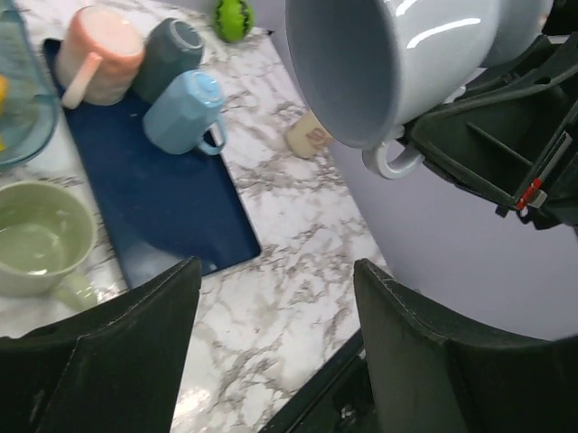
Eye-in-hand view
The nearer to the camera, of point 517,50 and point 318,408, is point 517,50.
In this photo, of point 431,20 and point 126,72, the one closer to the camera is point 431,20.
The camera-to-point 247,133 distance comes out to 66.6 cm.
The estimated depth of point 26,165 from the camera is 38.9 cm.
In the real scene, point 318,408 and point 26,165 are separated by 49.9 cm, point to point.
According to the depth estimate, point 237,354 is 47.6 cm from the camera.
